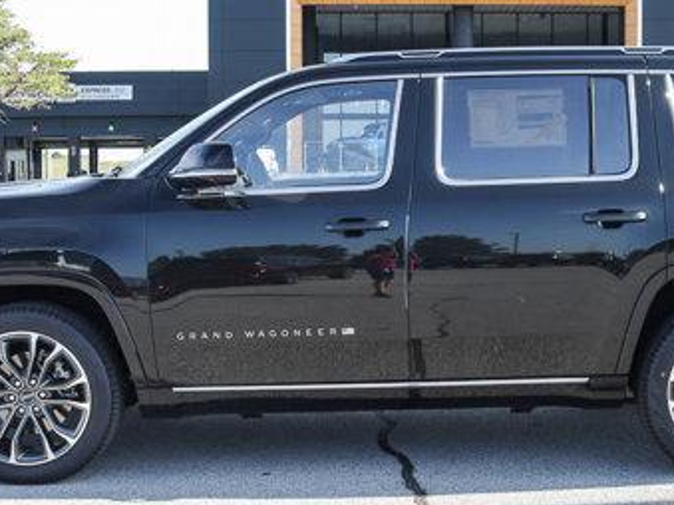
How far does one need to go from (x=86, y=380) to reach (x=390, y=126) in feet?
5.99

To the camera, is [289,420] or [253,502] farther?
[289,420]

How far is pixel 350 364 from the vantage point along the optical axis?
17.9 ft

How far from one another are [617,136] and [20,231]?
2780mm

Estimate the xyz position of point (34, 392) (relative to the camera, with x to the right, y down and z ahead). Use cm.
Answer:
(-138, 64, 555)

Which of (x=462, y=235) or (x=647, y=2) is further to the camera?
(x=647, y=2)

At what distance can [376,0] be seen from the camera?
1691 inches

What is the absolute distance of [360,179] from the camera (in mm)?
5542

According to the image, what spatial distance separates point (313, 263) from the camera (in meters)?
5.43

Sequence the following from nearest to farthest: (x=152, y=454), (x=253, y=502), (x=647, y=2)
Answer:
1. (x=253, y=502)
2. (x=152, y=454)
3. (x=647, y=2)

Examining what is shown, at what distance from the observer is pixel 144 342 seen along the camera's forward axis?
5.48 m

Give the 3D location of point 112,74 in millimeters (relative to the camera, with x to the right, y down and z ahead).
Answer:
(-11875, -9415, 64381)

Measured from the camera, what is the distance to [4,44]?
52.0 metres

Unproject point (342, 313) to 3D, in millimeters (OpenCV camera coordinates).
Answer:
(28, 275, 5426)

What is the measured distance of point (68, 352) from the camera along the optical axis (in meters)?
5.51

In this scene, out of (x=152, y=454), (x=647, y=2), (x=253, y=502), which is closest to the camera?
(x=253, y=502)

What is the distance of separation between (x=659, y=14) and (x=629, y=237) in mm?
39566

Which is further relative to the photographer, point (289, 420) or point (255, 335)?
point (289, 420)

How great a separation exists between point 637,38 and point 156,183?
39.0 metres

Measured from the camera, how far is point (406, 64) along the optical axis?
5.69 meters

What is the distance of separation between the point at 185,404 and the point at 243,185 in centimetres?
104

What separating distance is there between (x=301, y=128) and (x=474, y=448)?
74.7 inches

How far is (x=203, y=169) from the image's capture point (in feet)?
17.3
